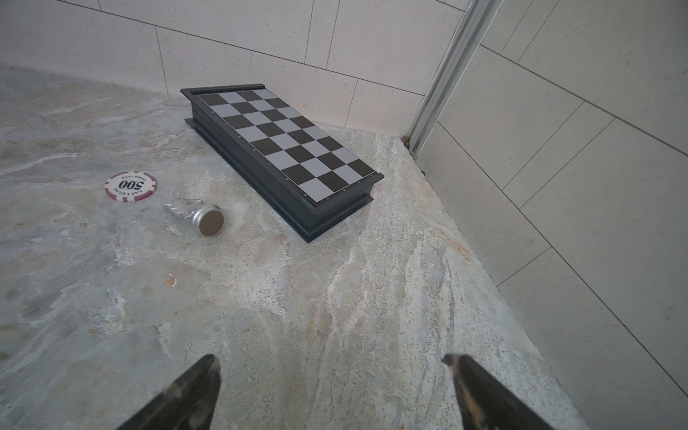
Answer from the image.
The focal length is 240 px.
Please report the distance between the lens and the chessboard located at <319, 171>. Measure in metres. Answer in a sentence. The distance from the camera to the chessboard located at <319, 171> comes out to 0.278 meters.
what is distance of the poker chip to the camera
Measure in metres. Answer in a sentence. Relative to the camera, the poker chip sits at a depth of 0.240 meters.
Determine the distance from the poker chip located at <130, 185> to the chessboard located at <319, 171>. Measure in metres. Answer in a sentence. The distance from the poker chip located at <130, 185> to the chessboard located at <319, 171> is 0.190 meters.
